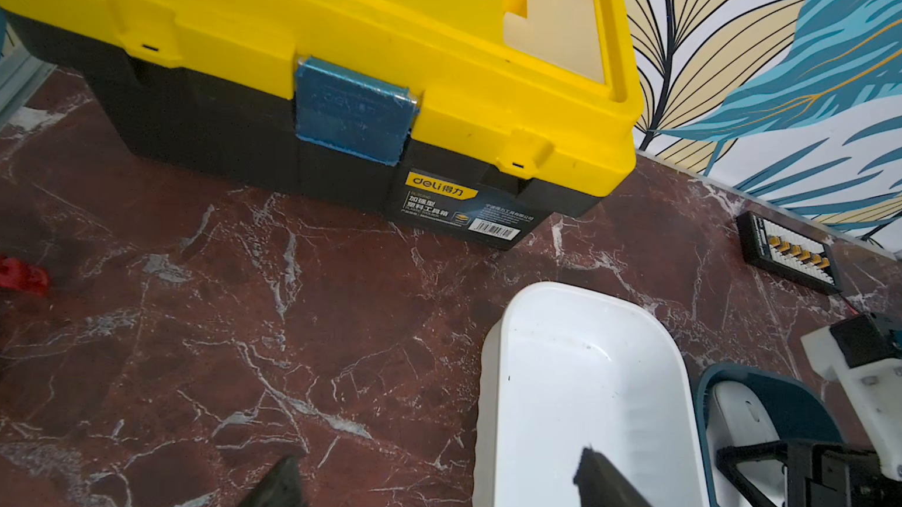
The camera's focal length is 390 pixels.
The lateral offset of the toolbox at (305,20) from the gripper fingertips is 6.5 centimetres to the left.
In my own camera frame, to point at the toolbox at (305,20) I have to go up.
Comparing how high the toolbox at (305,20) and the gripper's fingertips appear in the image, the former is higher.
